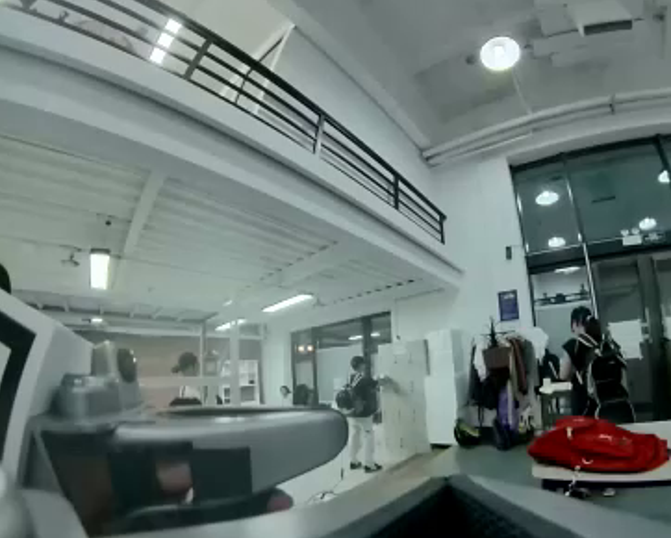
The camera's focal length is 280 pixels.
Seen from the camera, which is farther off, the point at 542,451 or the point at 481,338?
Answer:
the point at 481,338
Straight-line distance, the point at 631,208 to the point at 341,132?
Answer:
approximately 4.10 m
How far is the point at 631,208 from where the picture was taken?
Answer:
approximately 2.66 m
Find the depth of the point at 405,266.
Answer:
approximately 3.40 m
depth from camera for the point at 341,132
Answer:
approximately 3.24 m
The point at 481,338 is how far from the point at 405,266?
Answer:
approximately 1.38 m
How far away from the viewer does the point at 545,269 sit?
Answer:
approximately 3.37 m
